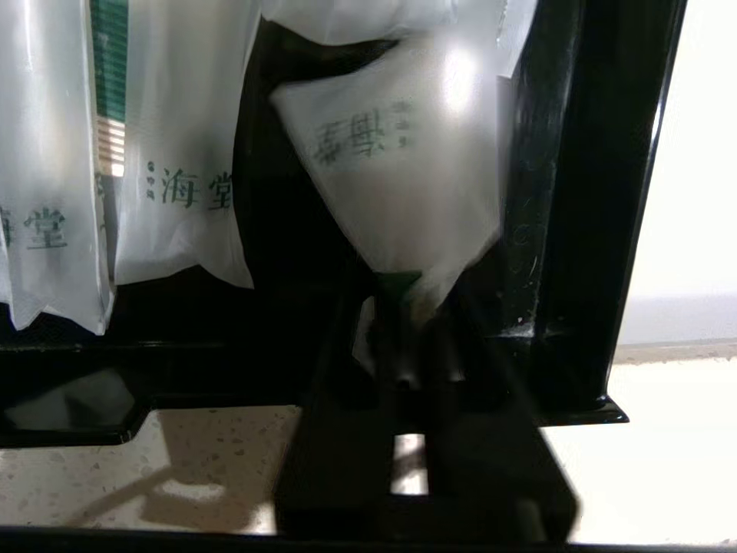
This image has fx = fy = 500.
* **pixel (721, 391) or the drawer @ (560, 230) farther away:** pixel (721, 391)
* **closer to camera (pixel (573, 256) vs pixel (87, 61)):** pixel (87, 61)
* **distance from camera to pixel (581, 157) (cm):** 15
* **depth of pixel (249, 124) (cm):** 14
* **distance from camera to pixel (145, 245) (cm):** 13
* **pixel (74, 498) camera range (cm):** 18
